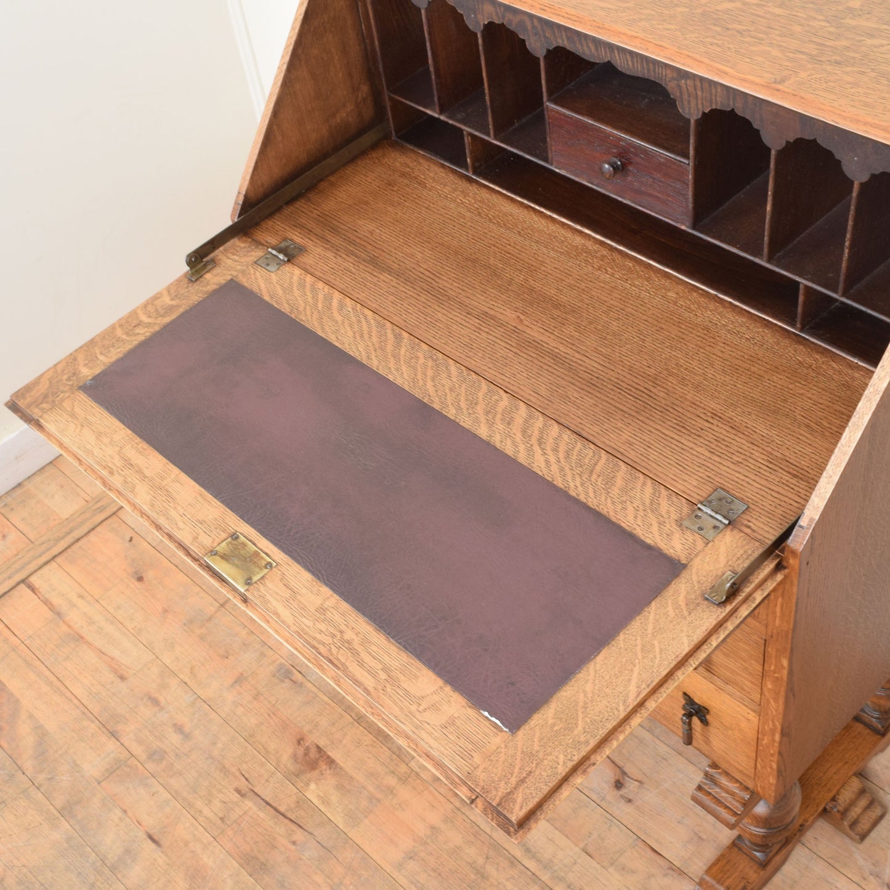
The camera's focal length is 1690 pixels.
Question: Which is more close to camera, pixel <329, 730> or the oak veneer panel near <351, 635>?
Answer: the oak veneer panel near <351, 635>

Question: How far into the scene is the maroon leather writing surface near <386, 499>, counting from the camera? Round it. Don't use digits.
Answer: one hundred sixty centimetres

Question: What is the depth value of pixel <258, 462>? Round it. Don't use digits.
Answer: one hundred sixty-six centimetres

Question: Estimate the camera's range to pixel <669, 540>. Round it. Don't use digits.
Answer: one hundred fifty-three centimetres

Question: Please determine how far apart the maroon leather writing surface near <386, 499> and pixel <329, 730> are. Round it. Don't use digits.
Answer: sixty-nine centimetres

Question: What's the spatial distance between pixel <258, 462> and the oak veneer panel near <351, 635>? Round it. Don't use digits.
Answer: twenty-three centimetres

